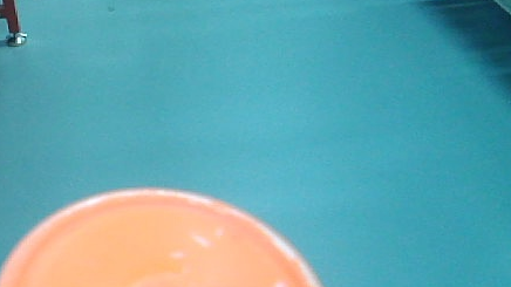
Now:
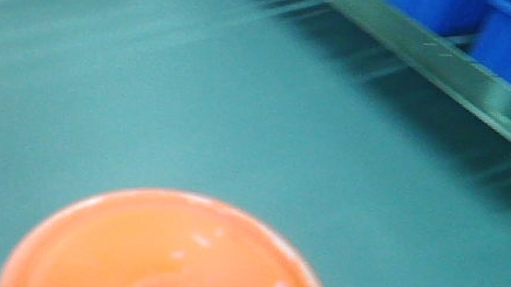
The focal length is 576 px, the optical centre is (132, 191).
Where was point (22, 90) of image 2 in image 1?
[163, 41]
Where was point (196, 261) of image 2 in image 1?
moved
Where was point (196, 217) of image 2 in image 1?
moved
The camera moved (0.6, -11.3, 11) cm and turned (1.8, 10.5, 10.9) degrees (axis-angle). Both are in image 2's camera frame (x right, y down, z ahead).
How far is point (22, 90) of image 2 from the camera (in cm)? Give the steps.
In image 1: (163, 41)
Lens distortion: small
Corrected for the turn = (163, 41) rotated by (-1.8, -10.5, -10.9) degrees = (30, 65)
Parallax in y = 65 - 90 = -25 px
Pixels from centre = 65 - 191 = -126 px
Depth = (focal length · move down - pixels from centre · move ahead) / parallax = (576 · (-11.3) - (-126) · 11) / (-25) = (-6508.8 - (-1386)) / (-25) = -5122.8 / (-25) = 204.9 cm
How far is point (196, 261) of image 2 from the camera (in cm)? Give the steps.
In image 1: it moved, so can't triangulate
Depth by eye ≈ 9.6 cm
